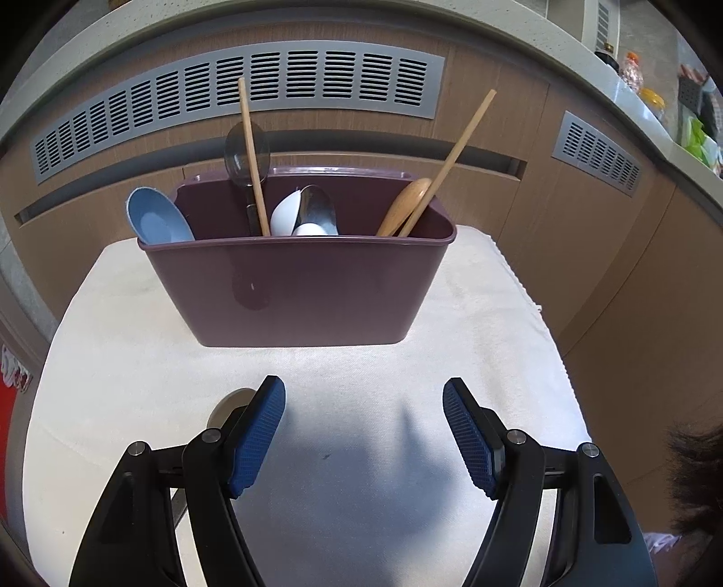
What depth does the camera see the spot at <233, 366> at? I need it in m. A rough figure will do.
I'd say 0.18 metres.
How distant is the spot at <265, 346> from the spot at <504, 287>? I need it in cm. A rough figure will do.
Around 23 centimetres, point to point.
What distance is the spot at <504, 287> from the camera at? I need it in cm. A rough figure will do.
About 26 centimetres.
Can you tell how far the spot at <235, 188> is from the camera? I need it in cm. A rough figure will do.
Roughly 17 centimetres from the viewpoint.
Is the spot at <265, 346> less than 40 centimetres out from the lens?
yep
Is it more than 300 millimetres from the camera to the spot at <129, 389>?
nope
